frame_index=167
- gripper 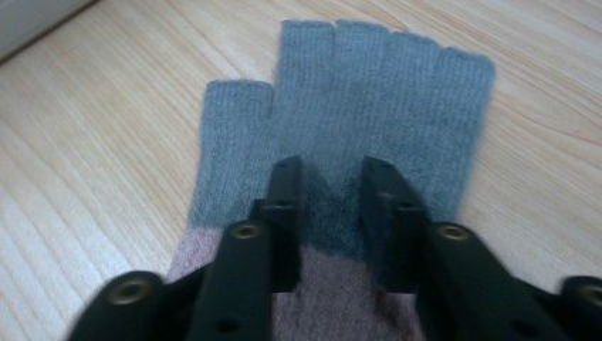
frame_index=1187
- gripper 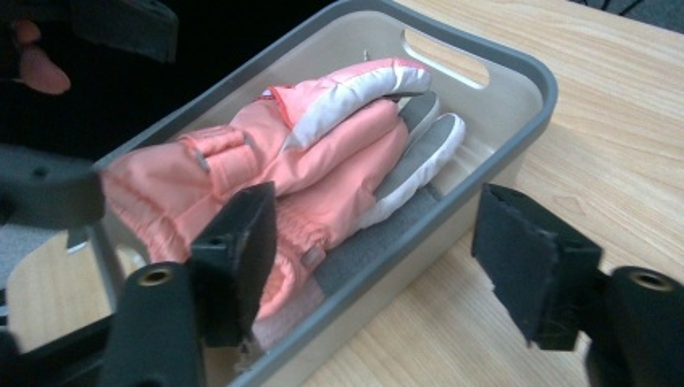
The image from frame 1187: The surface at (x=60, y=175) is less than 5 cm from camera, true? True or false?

false

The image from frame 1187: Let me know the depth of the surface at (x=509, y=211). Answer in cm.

8.4 cm, roughly.

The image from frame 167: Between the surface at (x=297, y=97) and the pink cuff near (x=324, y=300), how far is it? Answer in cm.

roughly 7.3 cm

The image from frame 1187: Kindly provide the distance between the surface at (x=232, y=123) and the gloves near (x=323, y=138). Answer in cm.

4.7 cm or so.

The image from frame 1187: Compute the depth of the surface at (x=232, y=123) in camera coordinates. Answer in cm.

The surface at (x=232, y=123) sits about 17.5 cm away.

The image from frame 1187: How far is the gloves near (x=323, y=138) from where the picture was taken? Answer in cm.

I'd say 19.0 cm.

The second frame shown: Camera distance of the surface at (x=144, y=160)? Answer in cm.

About 14.5 cm.

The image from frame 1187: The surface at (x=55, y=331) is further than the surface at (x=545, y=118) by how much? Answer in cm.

Roughly 11.1 cm farther from the camera.

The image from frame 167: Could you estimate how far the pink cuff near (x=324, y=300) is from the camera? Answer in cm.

I'd say 10.4 cm.

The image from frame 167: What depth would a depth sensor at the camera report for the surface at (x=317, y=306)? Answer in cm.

Roughly 10.3 cm.

